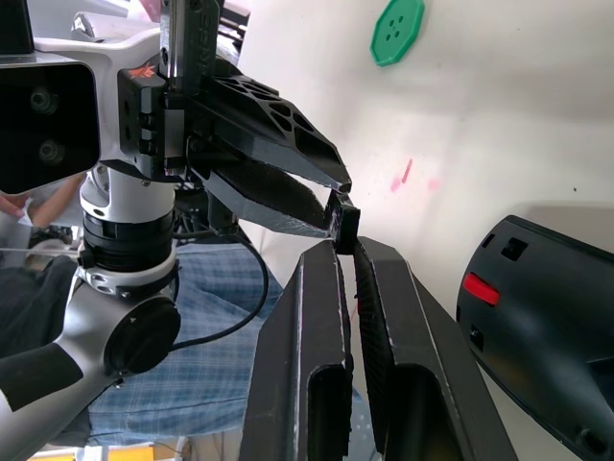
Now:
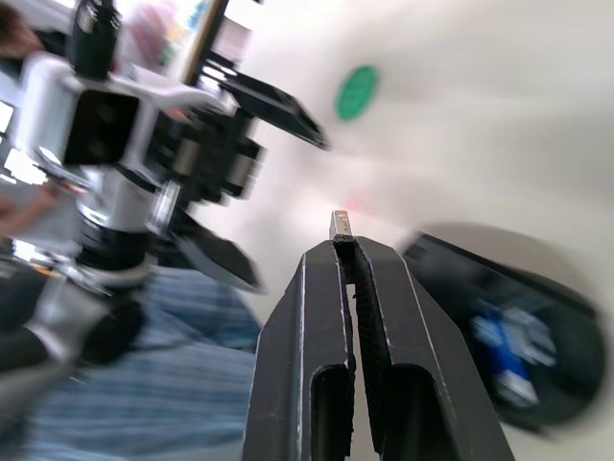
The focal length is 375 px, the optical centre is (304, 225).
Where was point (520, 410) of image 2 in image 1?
out of view
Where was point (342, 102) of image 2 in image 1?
[379, 43]
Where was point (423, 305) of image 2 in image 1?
on the gripper
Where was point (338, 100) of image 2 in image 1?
[372, 42]
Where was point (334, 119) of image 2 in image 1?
[369, 68]
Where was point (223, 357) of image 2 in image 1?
hidden
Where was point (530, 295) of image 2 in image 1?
out of view
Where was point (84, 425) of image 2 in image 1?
[139, 410]
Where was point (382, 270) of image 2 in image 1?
on the gripper
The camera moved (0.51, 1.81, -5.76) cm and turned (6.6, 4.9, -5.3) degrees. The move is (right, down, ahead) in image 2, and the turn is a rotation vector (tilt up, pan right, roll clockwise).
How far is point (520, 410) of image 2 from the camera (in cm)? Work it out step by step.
Match in image 1: out of view, so can't triangulate
Depth: about 13.6 cm
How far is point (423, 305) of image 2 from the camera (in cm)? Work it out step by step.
Match in image 1: it moves with the camera, so can't triangulate
Depth: about 6.8 cm
